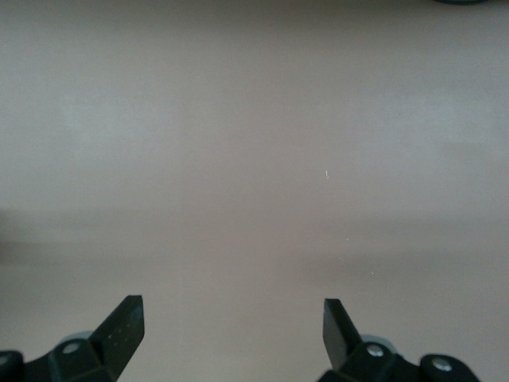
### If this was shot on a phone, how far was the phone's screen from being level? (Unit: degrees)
6°

